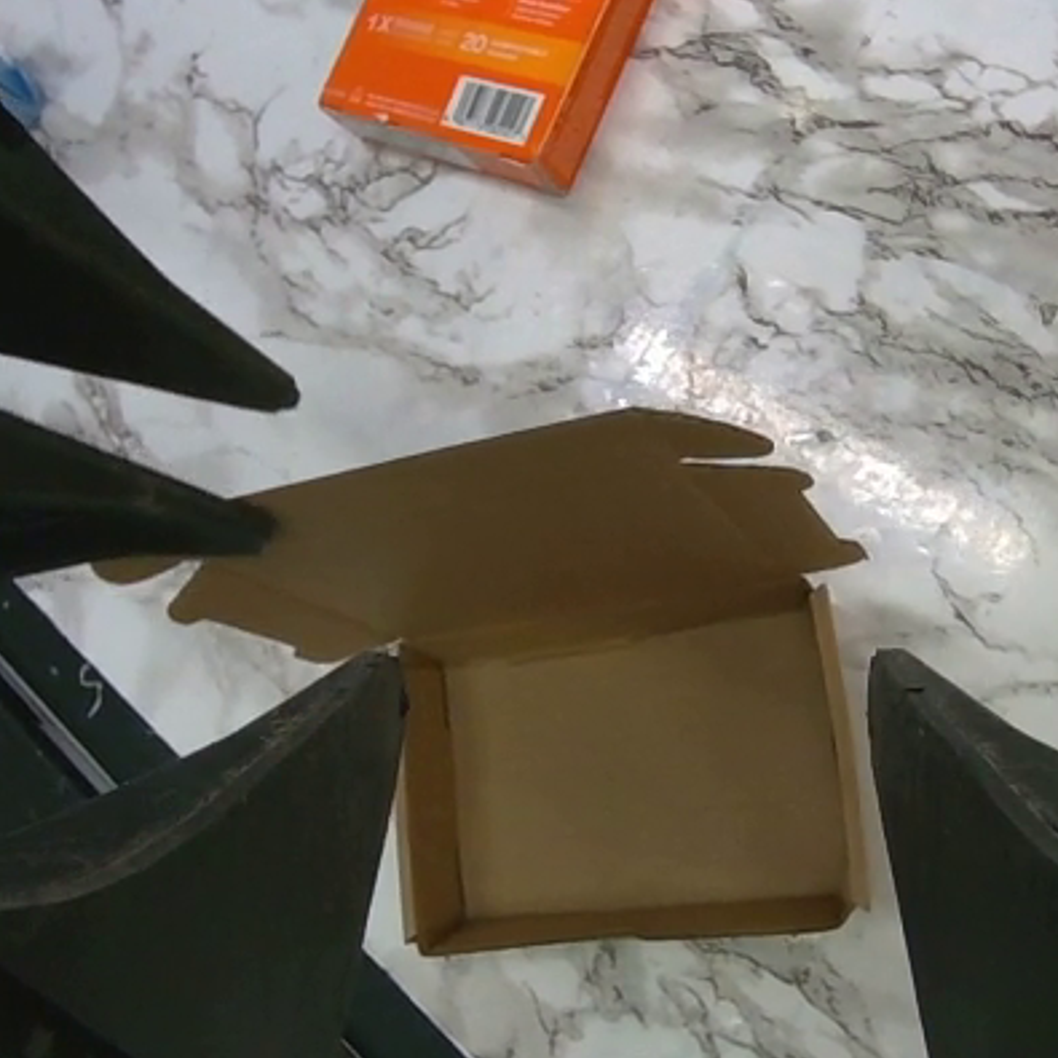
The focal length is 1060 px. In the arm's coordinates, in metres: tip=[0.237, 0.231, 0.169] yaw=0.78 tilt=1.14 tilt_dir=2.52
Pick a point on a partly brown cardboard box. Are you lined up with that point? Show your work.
Partly brown cardboard box: at (628, 735)
Spot straight below the gripper: (855, 728)
Offset right in the picture ≈ -0.068 m
Offset up in the picture ≈ 0.000 m
Picture right, in the arm's axes = (cos(yaw), sin(yaw)) = (cos(0.78), sin(0.78)) = (0.711, 0.703)
Picture up, in the arm's axes = (-sin(yaw), cos(yaw)) = (-0.703, 0.711)
Move = offset right * picture right + offset up * picture up = -0.068 * (0.711, 0.703) + 0.000 * (-0.703, 0.711) = (-0.048, -0.048) m
New position = tip + move = (0.237, 0.231) + (-0.048, -0.048) = (0.189, 0.183) m
Length of the move = sqrt((-0.048)^2 + (-0.048)^2) = 0.068 m
Lined up (within 0.02 m)? 0.068 >= 0.02, so no
